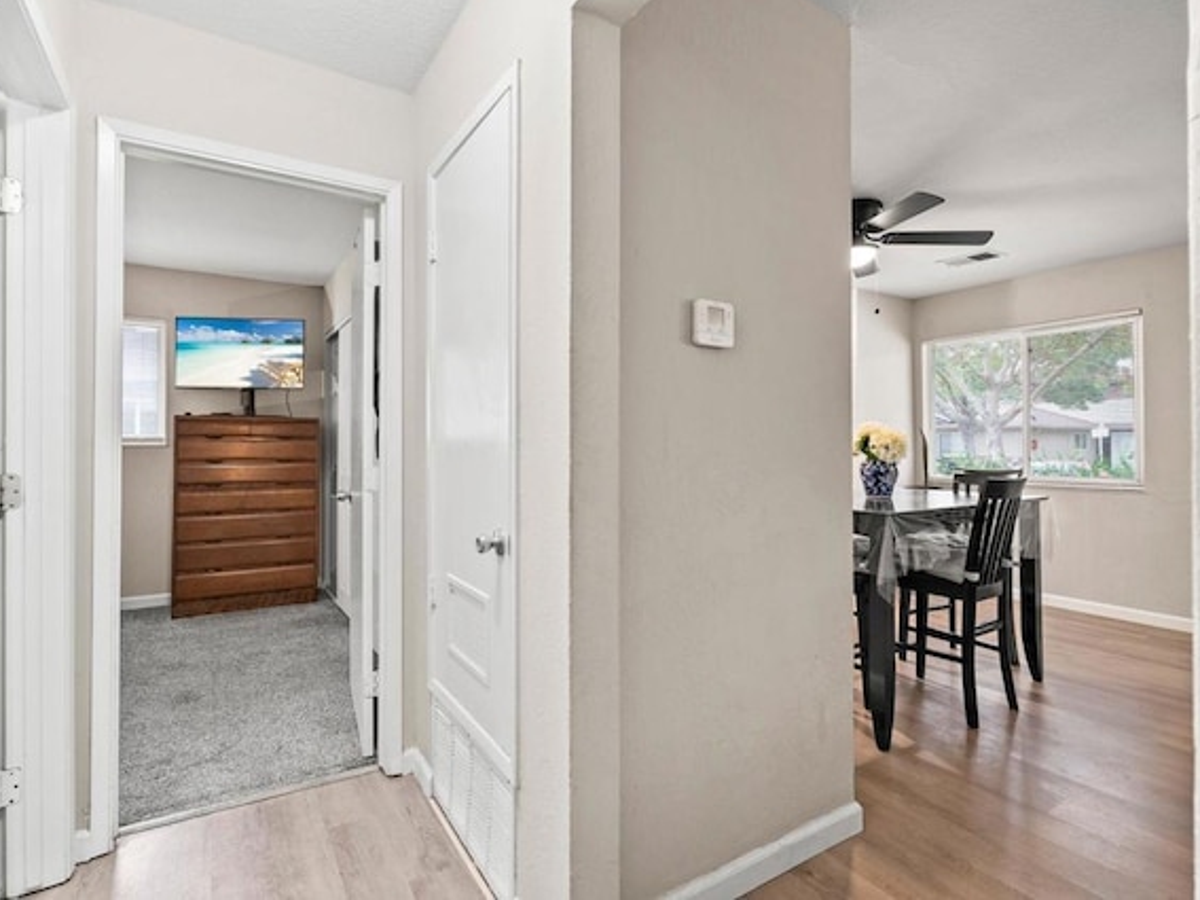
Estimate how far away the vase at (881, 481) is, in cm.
309.6
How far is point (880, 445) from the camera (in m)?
3.072
